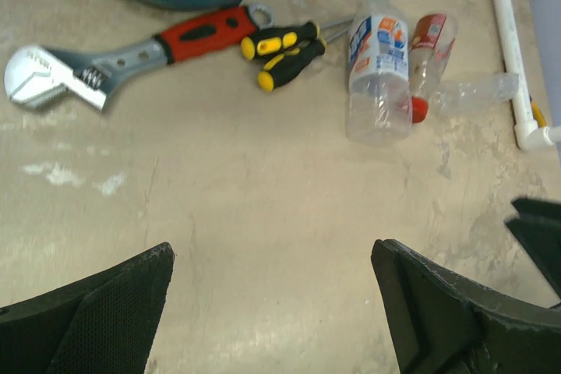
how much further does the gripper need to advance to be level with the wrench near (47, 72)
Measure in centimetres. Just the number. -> 15.8
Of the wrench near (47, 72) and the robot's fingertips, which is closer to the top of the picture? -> the wrench near (47, 72)
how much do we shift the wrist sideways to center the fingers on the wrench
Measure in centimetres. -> 18.5 left
